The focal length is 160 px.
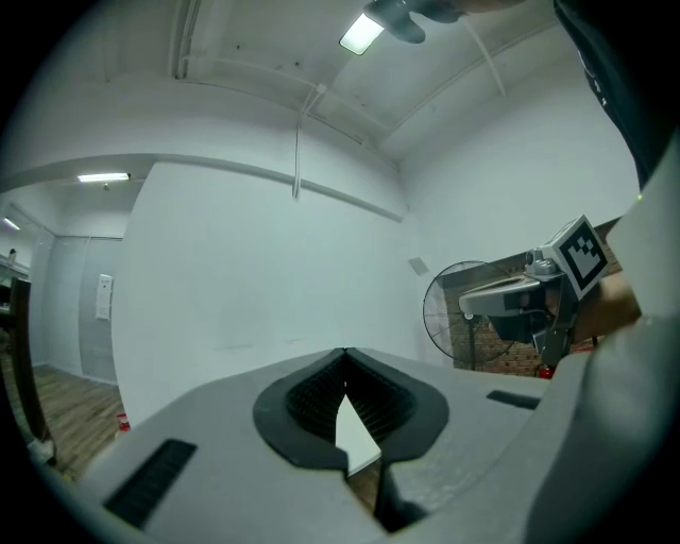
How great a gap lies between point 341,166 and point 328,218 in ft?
2.190

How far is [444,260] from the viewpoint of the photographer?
1589 mm

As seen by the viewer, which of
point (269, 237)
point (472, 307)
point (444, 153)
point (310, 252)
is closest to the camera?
point (472, 307)

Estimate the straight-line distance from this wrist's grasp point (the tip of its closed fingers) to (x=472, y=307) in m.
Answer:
0.174

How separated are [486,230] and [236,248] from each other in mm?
2112

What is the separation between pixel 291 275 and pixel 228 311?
0.412m

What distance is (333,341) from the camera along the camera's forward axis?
39.29 inches

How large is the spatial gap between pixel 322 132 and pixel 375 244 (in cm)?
140.3

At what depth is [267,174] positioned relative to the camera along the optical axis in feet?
3.342

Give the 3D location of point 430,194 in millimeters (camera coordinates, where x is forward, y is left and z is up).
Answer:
(1763, -1110, 947)

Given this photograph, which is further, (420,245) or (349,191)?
(420,245)

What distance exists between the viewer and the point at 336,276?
1145 millimetres

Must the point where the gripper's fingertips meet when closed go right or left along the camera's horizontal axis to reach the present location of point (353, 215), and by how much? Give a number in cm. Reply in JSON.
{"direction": "right", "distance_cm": 9.0}

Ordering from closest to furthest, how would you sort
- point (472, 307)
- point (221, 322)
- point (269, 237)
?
1. point (472, 307)
2. point (221, 322)
3. point (269, 237)

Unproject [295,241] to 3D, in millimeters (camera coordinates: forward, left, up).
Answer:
(1038, 312, 190)

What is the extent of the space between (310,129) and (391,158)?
53.17 inches

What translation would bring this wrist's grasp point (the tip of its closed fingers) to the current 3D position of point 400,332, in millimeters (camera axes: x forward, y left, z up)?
(1266, -521, -520)

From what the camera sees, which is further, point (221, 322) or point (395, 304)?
point (395, 304)

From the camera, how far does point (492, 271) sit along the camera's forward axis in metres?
1.013

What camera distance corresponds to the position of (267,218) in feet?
3.160

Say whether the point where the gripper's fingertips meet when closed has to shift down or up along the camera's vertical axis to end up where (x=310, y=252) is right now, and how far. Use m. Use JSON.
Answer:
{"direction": "up", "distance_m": 0.175}

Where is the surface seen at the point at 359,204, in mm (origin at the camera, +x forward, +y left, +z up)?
(1506, -168, 646)

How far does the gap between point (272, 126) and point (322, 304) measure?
162.7cm

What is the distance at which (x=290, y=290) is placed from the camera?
3.073ft

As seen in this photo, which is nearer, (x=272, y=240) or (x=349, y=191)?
(x=272, y=240)

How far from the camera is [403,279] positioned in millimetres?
1594

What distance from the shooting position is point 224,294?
2.378 ft
